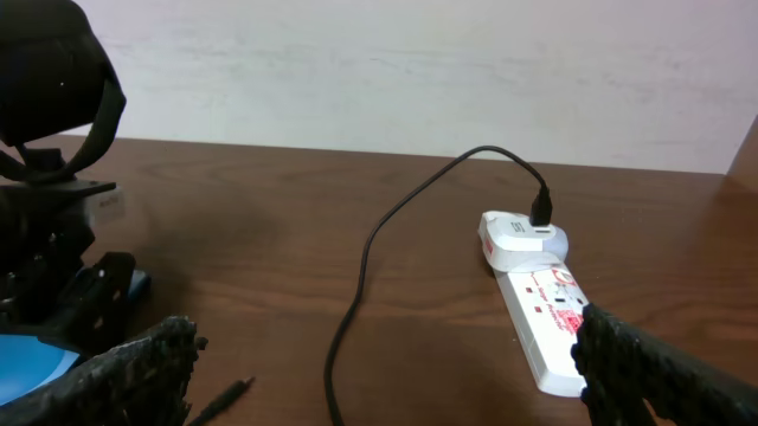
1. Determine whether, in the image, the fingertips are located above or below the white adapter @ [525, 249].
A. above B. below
B
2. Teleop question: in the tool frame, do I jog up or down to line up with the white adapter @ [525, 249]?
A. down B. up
A
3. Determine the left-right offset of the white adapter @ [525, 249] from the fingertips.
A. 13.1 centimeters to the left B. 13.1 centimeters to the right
B
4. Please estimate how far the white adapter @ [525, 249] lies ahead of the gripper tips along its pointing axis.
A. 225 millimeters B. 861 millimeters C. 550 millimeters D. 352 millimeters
A
